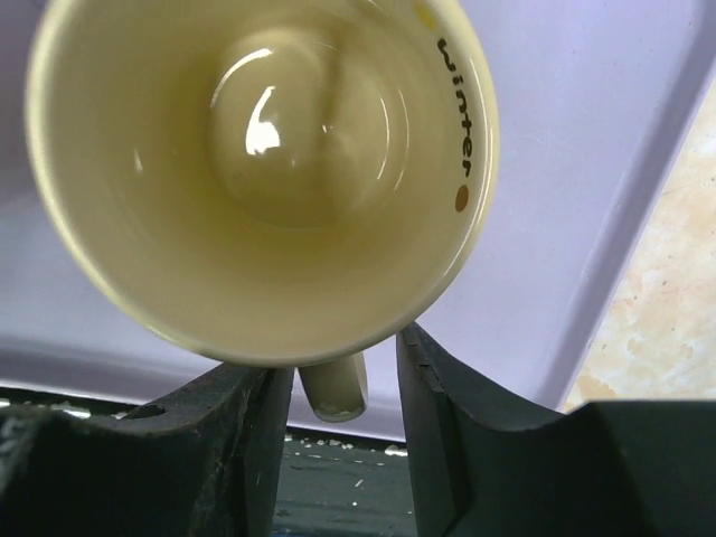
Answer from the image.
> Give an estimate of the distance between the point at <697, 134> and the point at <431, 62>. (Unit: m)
0.150 meters.
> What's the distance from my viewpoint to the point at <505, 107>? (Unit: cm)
16.7 centimeters.
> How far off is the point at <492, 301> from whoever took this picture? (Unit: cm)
19.4 centimeters.
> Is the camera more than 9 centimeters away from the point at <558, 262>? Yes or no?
Yes.
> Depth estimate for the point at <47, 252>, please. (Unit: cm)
17.1 centimeters.
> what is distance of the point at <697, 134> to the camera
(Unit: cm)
17.8 centimeters.
